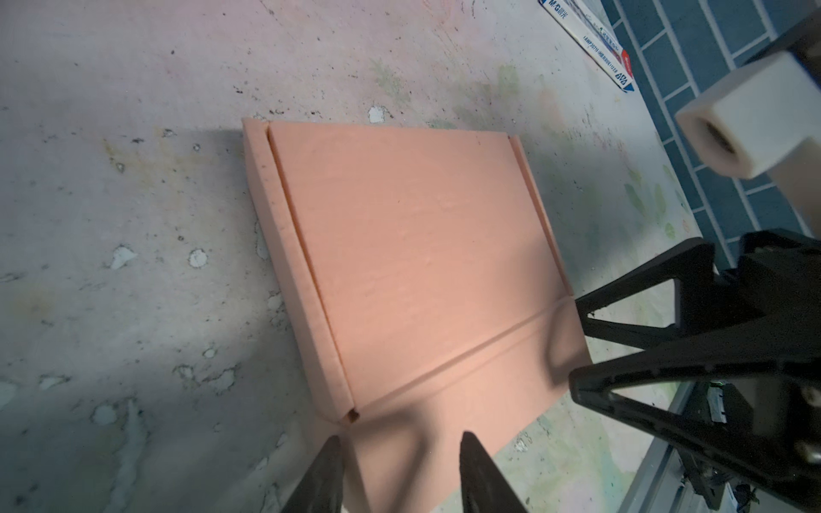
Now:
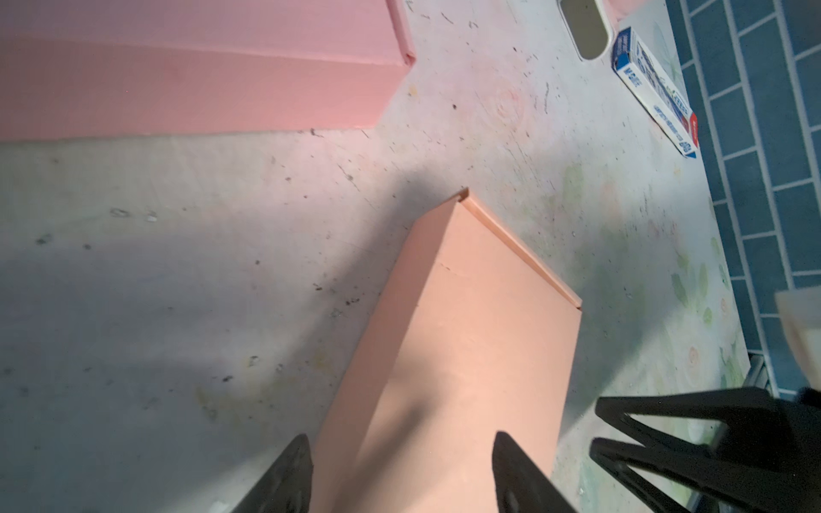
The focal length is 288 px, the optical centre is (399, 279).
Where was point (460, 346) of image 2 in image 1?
moved
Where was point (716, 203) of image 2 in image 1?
[665, 141]
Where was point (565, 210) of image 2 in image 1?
[502, 100]
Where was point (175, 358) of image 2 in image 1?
[80, 108]
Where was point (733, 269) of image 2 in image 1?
[692, 200]
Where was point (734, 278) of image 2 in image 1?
[694, 209]
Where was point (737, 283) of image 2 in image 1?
[699, 214]
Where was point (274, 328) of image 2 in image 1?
[191, 112]
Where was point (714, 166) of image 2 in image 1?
[657, 108]
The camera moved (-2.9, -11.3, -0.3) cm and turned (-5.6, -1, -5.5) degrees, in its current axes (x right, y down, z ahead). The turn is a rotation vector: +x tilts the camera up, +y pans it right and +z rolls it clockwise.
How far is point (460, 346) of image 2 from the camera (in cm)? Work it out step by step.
Same point in image 1: it moved, so can't triangulate
Depth by eye ≈ 12.5 cm
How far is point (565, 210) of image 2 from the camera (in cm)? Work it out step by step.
Same point in image 1: (502, 100)
Lens distortion: small, but non-square pixels can throw off triangulation
Depth by eye ≈ 24.9 cm
